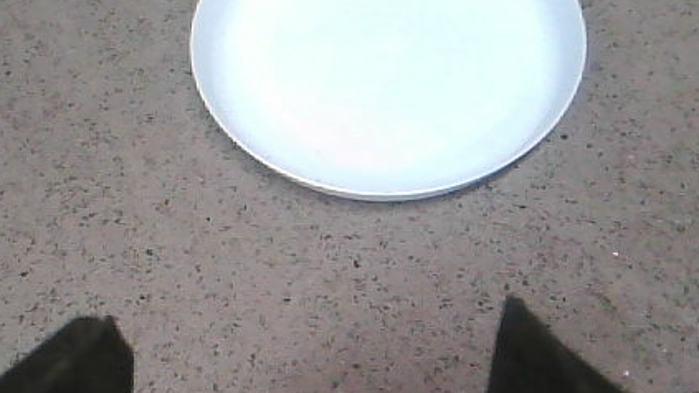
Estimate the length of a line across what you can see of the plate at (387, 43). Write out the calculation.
True size: about 18.1 cm
Opposite edges: (190, 47), (585, 47)
Size in pixels = 585 - 190 = 395 px
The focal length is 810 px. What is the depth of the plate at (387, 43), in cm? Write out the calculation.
Distance from the camera = focal length * true size / size in pixels = 810 * 18.1 / 395 = 37.1 cm
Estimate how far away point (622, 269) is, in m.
0.330
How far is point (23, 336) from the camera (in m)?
0.332
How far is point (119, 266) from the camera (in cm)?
34.6
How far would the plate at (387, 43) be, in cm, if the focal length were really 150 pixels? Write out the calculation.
Distance from the camera = focal length * true size / size in pixels = 150 * 18.1 / 395 = 6.9 cm
